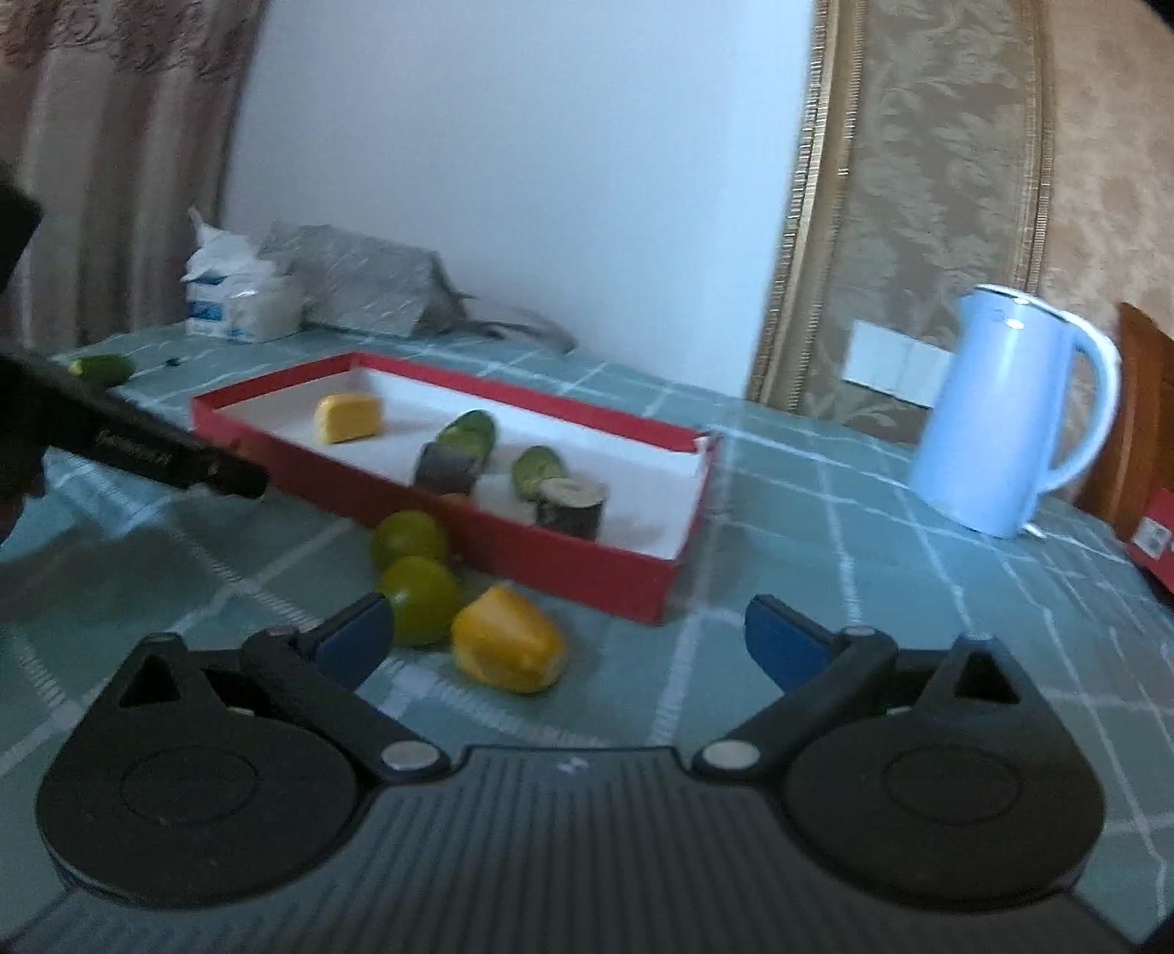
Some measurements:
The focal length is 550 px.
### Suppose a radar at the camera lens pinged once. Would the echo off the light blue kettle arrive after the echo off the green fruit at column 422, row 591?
yes

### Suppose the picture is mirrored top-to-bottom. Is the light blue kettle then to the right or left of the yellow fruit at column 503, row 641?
right

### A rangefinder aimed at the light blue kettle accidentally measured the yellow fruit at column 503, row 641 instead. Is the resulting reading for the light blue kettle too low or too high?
too low

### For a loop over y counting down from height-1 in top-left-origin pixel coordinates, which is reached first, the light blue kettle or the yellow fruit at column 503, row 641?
the yellow fruit

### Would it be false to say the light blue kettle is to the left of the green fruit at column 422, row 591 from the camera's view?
yes

